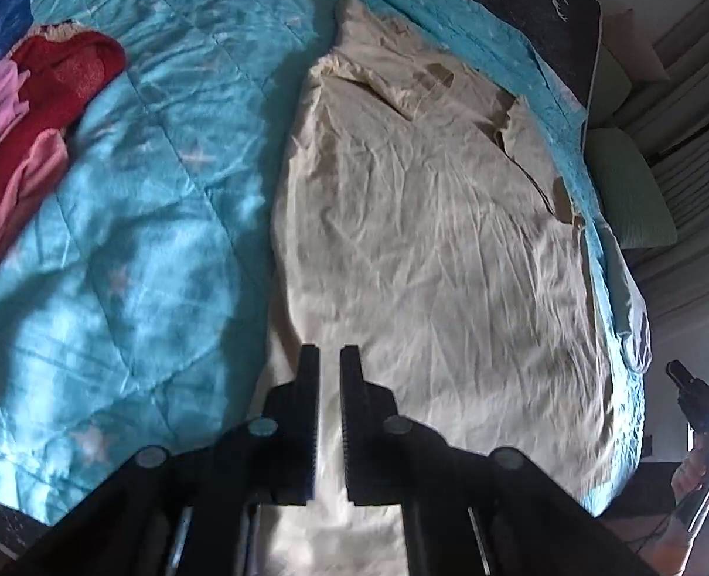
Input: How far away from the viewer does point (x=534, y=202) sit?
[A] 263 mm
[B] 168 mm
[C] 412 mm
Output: C
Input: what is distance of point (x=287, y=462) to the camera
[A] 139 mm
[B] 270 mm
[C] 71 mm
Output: C
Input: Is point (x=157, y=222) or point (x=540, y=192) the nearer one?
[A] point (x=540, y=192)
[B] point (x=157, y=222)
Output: B
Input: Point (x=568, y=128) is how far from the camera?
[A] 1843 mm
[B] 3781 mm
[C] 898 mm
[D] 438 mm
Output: C
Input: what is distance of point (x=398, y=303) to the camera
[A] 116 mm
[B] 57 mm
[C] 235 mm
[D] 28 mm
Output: C
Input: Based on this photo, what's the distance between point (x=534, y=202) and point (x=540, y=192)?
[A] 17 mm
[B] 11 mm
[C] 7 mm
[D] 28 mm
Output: D
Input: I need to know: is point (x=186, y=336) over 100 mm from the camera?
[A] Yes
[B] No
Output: A
